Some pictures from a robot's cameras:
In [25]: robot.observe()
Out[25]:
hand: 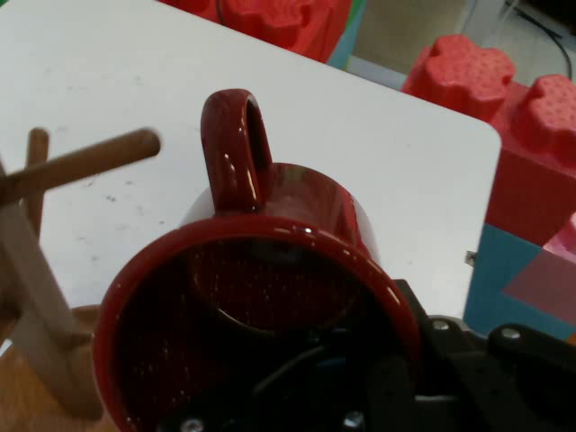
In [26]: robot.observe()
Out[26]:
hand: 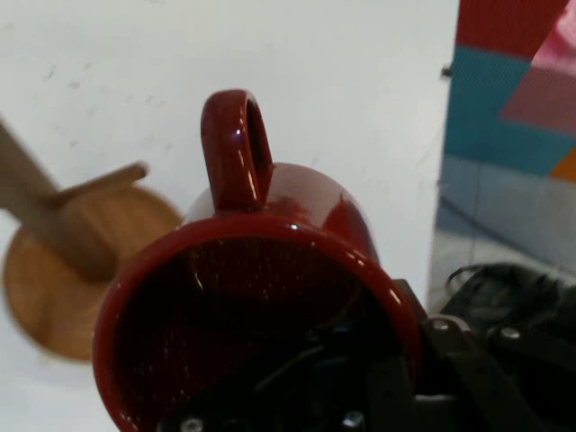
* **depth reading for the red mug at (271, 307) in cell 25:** 20.2 centimeters
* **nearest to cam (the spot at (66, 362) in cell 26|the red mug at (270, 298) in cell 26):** The red mug at (270, 298) in cell 26
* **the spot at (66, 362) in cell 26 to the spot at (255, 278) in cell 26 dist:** 27.5 centimeters
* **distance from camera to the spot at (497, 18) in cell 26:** 78.8 centimeters
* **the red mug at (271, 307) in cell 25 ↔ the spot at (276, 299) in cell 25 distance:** 0.4 centimeters
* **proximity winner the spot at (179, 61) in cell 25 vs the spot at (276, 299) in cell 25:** The spot at (276, 299) in cell 25
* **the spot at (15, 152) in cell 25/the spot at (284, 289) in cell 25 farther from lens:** The spot at (15, 152) in cell 25
